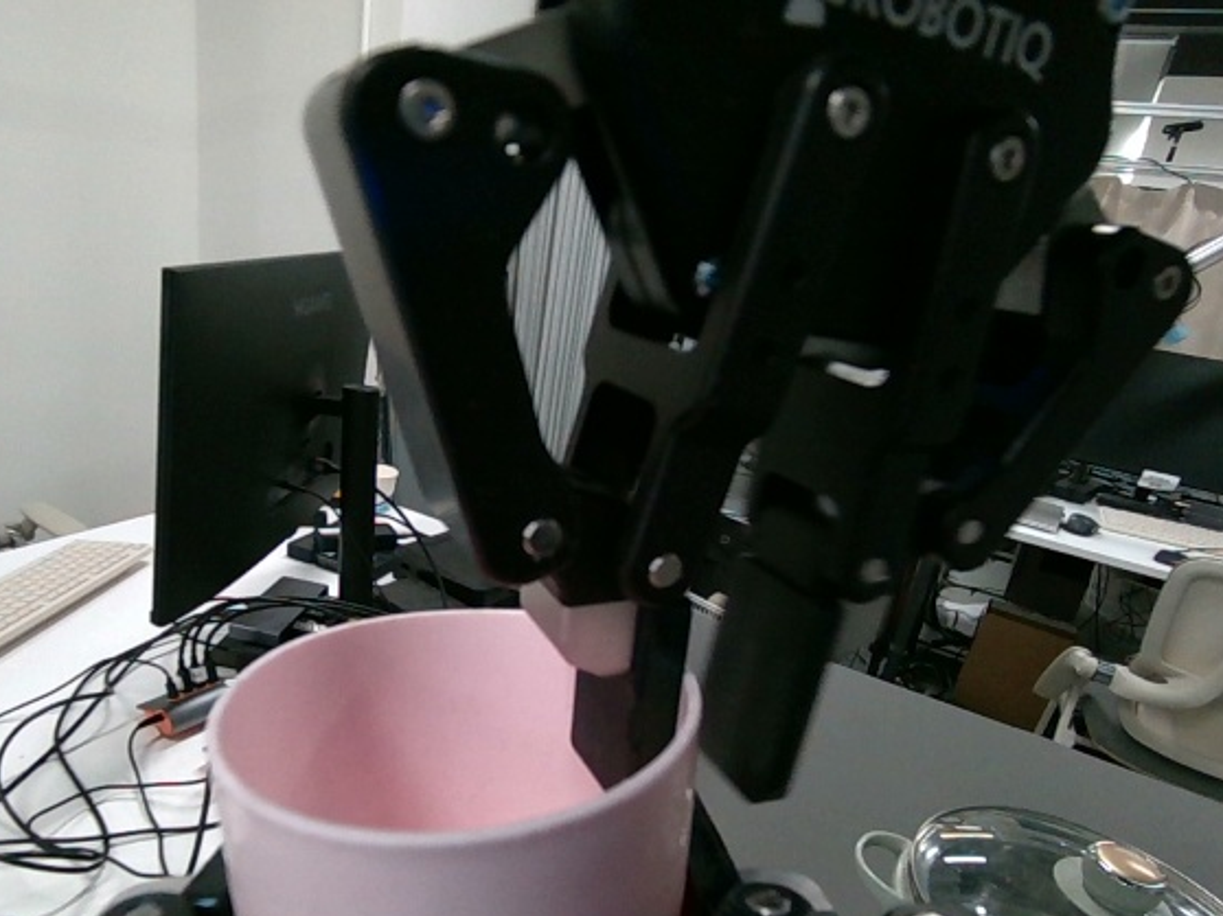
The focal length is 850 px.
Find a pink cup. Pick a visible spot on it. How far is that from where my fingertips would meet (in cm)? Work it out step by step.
Where the fingertips would meet: pixel (484, 856), depth ≈ 16.4 cm
Pink cup: pixel (446, 888), depth ≈ 9.1 cm
Forward = object depth − fingertip depth = 9.1 − 16.4 = -7.3 cm
Right of the fingertips ≈ 0.1 cm
Down from the fingertips ≈ -2.4 cm
Distance = √(forward² + right² + down²) = √((-7.3)² + 0.1² + (-2.4)²) = 7.7 cm
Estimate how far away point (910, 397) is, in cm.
11.7
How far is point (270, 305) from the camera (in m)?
0.827
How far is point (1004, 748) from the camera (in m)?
1.034
